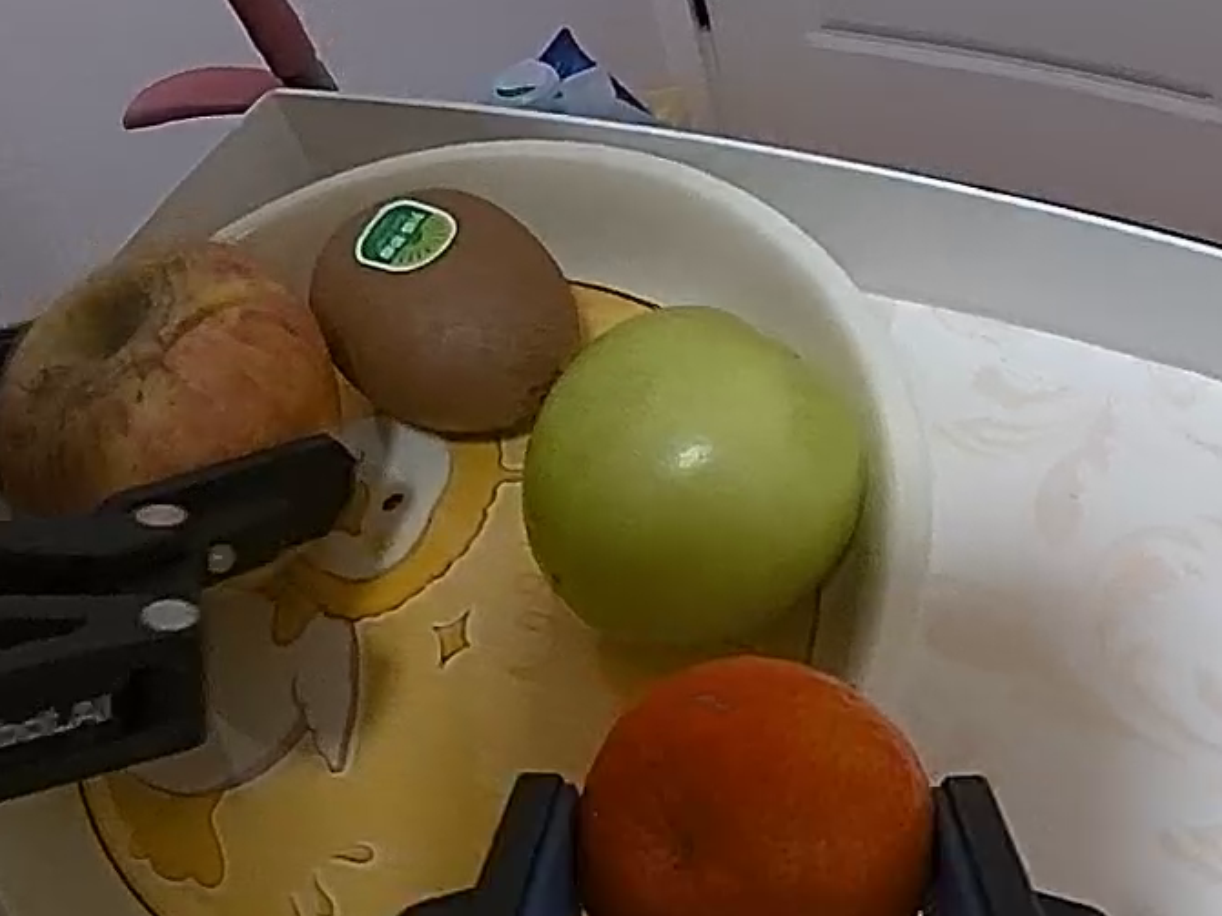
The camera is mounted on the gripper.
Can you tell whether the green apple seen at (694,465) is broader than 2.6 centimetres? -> yes
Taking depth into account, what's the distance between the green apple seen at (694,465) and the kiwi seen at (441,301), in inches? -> Approximately 2.9 inches.
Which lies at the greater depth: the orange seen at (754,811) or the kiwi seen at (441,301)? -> That would be the kiwi.
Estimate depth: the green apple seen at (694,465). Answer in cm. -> That's 16.4 centimetres.
